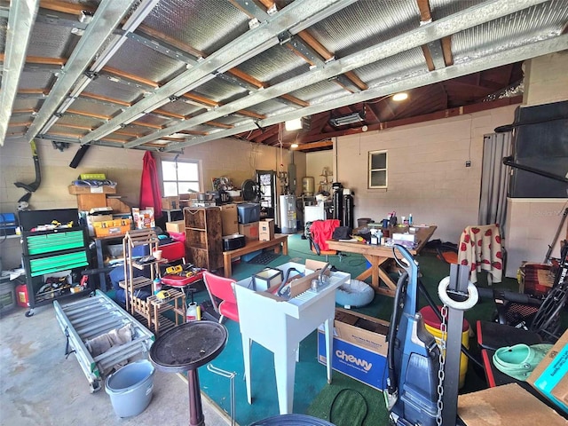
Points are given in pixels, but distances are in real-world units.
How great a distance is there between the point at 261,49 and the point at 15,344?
3.66m

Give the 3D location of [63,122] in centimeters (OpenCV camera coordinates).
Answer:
(-279, -114, 296)

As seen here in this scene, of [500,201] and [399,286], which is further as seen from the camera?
[500,201]

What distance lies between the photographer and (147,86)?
2.02 m

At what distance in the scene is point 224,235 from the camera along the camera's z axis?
13.3 feet

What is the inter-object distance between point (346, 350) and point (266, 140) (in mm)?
6890

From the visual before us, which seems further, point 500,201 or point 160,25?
point 500,201

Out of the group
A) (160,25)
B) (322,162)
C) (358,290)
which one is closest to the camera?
(160,25)

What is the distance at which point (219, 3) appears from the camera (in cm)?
122

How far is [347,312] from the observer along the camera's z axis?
7.00 feet

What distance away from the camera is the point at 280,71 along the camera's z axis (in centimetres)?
194

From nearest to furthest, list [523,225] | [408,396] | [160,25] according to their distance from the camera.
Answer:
[408,396] < [160,25] < [523,225]

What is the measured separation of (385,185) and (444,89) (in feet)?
7.93

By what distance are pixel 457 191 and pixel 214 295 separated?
18.9 feet

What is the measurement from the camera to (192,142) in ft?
13.4

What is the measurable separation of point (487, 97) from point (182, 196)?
23.4ft

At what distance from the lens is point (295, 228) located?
7.79 meters

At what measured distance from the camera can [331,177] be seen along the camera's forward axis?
905 cm

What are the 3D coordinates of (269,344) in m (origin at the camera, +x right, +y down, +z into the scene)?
(-0.09, 0.83, 1.47)

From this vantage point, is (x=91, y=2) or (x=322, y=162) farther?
(x=322, y=162)

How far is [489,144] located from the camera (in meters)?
4.94

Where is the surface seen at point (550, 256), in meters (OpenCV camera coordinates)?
(3.63, 0.60, 3.18)

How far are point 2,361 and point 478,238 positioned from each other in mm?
5379
